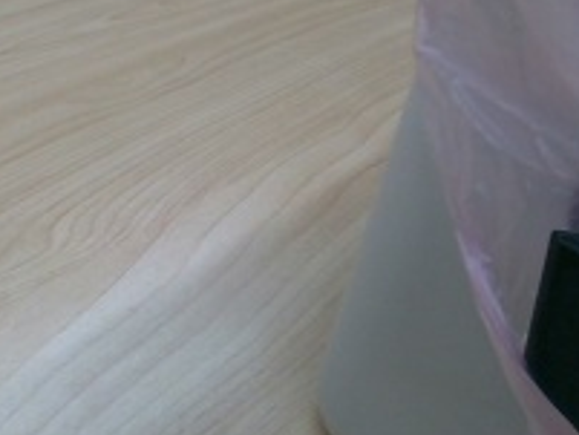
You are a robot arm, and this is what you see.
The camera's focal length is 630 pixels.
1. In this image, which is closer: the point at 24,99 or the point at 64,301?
The point at 64,301
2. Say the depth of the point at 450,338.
~14.3 cm
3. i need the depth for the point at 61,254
~22.9 cm
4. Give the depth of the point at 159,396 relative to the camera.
~19.4 cm
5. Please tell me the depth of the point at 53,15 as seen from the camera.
~36.6 cm
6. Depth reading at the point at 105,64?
~33.5 cm
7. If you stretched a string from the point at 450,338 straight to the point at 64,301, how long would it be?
~13.4 cm
